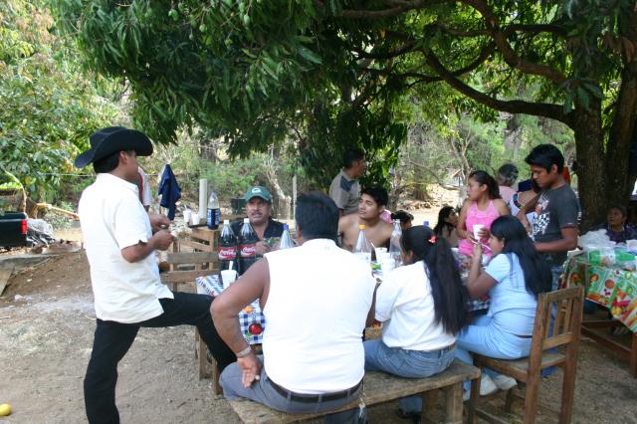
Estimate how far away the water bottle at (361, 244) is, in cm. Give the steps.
Edge pixels: (363, 224), (362, 259)
Real size ≈ 29.1 cm
Size in the image = √((363 − 362)² + (259 − 224)²) = 35 px
Focal length ≈ 500 px
Depth = focal length × real size / size in the image = 500 × 29.1 / 35 = 415.7 cm
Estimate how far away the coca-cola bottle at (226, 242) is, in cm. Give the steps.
Edge pixels: (226, 219), (228, 269)
Real size ≈ 35.3 cm
Size in the image = √((228 − 226)² + (269 − 219)²) = 50 px
Depth = focal length × real size / size in the image = 500 × 35.3 / 50 = 353.0 cm
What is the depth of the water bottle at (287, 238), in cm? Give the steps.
Edge pixels: (287, 223), (284, 249)
Real size ≈ 18.0 cm
Size in the image = √((287 − 284)² + (249 − 223)²) = 26 px
Depth = focal length × real size / size in the image = 500 × 18.0 / 26 = 346.2 cm
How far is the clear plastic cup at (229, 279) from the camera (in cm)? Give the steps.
Edge pixels: (225, 269), (225, 289)
Real size ≈ 12.1 cm
Size in the image = 289 − 269 = 20 px
Depth = focal length × real size / size in the image = 500 × 12.1 / 20 = 302.5 cm
